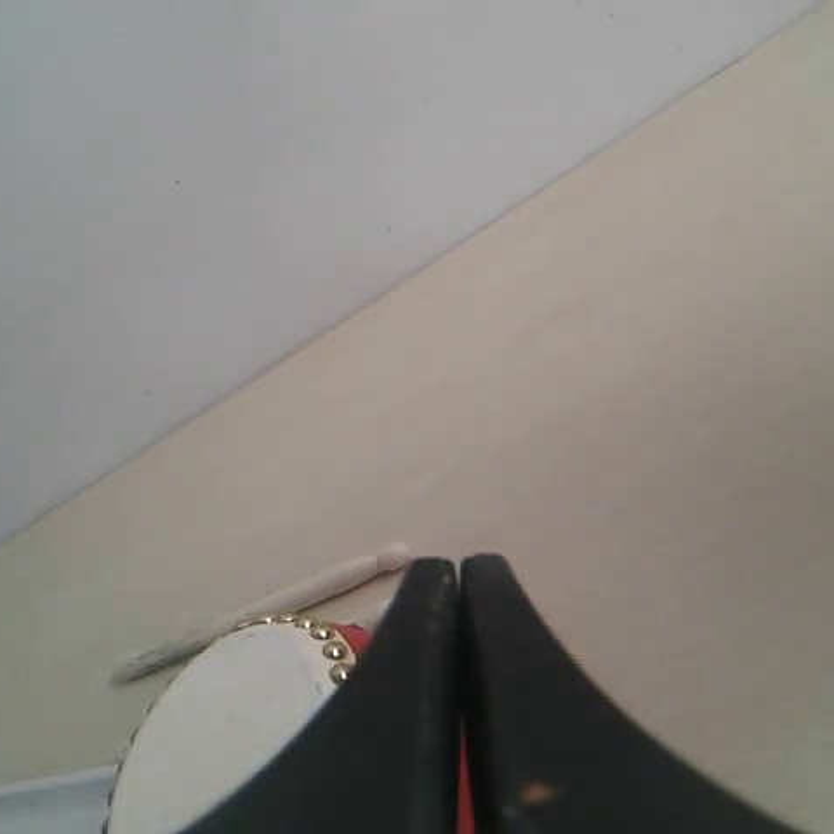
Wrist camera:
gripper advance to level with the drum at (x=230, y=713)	0.15 metres
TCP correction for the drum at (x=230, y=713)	0.08 metres to the left, 0.15 metres down
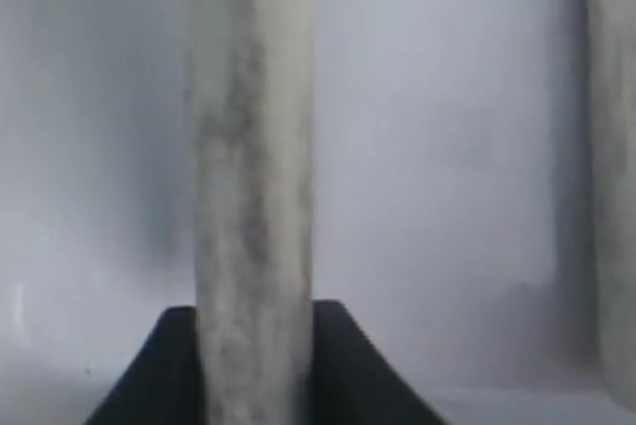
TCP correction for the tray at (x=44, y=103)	0.03 metres to the left, 0.04 metres up
